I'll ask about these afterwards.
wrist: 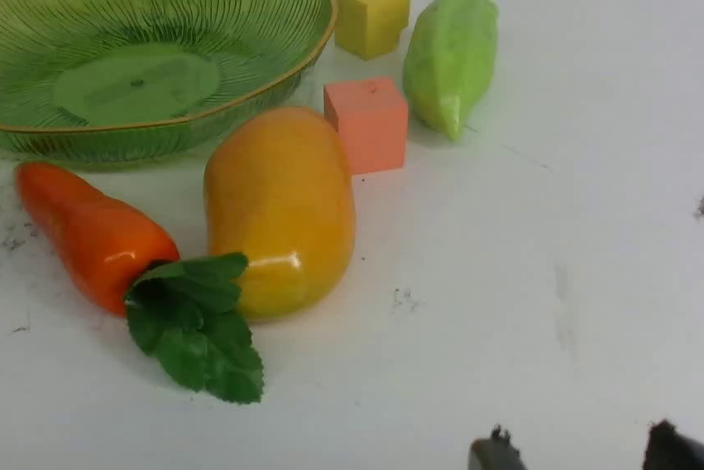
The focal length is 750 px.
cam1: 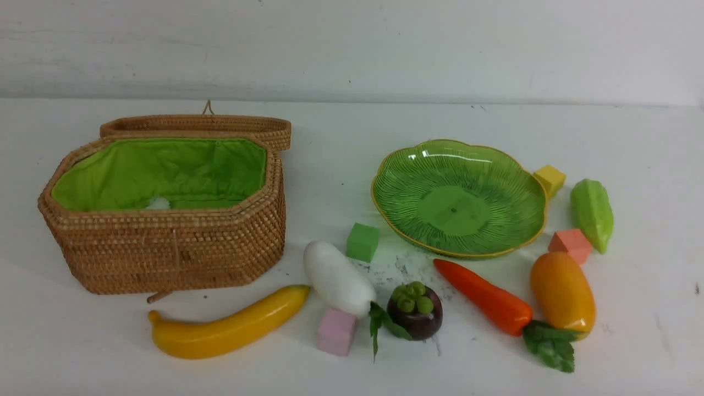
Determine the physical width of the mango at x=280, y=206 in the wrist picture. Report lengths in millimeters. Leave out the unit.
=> 62
